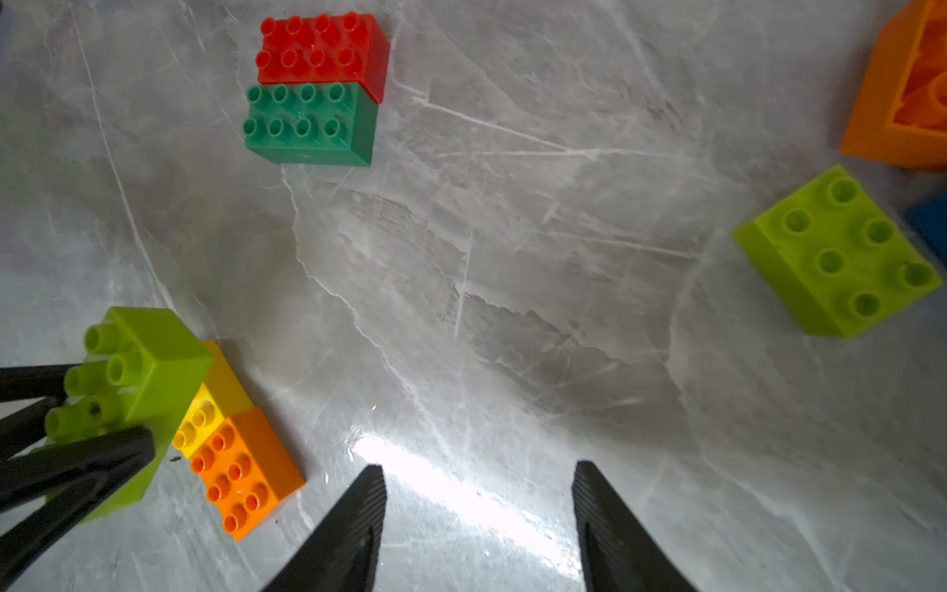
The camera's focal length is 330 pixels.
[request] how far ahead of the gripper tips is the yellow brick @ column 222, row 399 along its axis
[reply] 7.0 cm
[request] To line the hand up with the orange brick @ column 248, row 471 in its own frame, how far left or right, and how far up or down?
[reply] 11.1 cm to the left, 5.9 cm down
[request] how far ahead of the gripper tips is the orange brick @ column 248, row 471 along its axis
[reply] 4.7 cm
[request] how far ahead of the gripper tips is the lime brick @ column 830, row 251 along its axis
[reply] 4.5 cm
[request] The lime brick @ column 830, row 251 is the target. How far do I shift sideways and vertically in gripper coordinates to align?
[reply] 12.1 cm to the right, 5.0 cm up
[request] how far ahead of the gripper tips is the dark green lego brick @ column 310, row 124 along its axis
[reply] 11.8 cm
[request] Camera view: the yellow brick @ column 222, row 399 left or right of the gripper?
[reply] left
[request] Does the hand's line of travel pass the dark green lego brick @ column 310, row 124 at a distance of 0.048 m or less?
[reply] no
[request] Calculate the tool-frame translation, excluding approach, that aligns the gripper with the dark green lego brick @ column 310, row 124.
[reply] 8.0 cm to the left, 8.5 cm up
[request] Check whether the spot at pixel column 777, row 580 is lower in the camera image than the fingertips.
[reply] yes
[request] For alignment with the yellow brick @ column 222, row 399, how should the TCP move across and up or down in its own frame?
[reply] 13.3 cm to the left, 3.7 cm down
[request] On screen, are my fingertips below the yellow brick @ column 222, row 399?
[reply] yes
